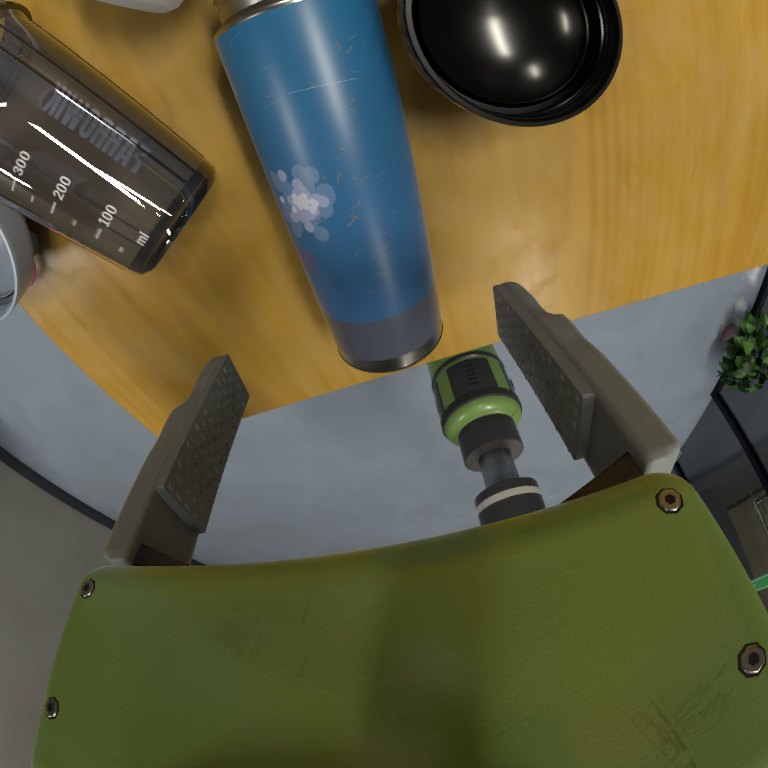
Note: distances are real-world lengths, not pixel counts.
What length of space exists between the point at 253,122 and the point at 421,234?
3.69 inches

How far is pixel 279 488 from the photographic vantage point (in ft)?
6.600

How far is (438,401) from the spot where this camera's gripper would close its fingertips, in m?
0.597

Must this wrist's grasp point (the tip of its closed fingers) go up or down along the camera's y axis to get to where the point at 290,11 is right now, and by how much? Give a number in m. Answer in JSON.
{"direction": "up", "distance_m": 0.110}

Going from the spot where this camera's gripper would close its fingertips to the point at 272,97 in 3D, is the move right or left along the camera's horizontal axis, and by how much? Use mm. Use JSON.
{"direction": "left", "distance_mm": 32}

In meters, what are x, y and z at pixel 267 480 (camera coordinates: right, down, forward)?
(-0.621, 0.514, 1.932)

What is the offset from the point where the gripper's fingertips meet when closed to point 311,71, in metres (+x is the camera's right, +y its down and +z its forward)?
(-0.017, -0.094, -0.044)

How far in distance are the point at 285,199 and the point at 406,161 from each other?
55 millimetres

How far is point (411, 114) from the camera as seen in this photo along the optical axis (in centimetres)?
17.1

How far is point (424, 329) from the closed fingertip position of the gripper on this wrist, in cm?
7.3

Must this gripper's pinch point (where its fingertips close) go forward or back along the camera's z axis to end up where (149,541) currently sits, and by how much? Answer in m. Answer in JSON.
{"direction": "back", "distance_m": 0.067}

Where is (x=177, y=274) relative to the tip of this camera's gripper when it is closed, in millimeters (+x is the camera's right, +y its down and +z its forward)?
(-130, -58, 79)

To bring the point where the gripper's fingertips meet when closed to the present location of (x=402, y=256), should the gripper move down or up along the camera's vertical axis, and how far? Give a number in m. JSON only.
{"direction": "up", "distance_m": 0.044}

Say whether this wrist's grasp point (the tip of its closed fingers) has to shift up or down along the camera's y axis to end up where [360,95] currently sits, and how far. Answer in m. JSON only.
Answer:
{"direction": "up", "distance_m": 0.091}

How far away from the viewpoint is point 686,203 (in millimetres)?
214

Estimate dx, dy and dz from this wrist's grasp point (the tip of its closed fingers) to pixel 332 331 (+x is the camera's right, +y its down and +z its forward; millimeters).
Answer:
(-21, -14, 71)

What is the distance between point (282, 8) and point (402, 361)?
0.599 ft

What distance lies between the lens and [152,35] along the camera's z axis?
0.111m

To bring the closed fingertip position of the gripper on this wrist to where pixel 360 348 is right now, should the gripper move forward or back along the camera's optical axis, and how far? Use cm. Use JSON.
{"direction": "forward", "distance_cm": 6.5}

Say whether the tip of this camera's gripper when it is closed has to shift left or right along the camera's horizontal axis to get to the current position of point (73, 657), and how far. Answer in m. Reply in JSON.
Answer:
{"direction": "left", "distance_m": 0.042}
